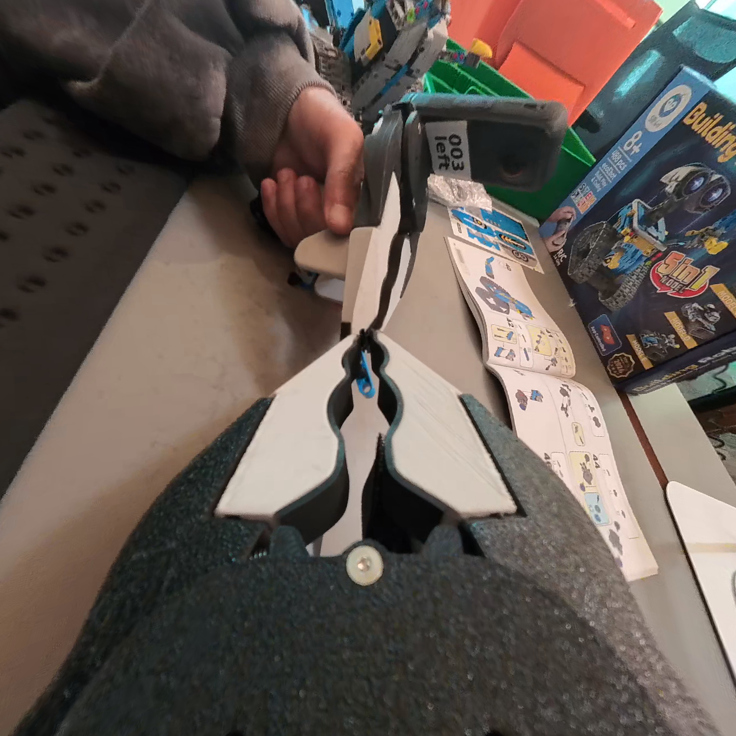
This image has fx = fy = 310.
1. Tell me how far into the scene the spot at pixel [73, 408] sits, measured from the camera. Round it.
15 centimetres
2. Depth of the spot at pixel [25, 437] from the viewer? Round it.
13 centimetres
3. distance from camera to the spot at pixel [583, 237]? Round it.
46 centimetres
4. How far does the camera sit from the spot at pixel [339, 220]? Round it.
17 centimetres
5. What's the depth of the spot at pixel [584, 168] in this frame? Round it.
49 centimetres
6. As seen in the photo, which lies farther from the camera: the spot at pixel [428, 51] or the spot at pixel [353, 447]?
The spot at pixel [428, 51]
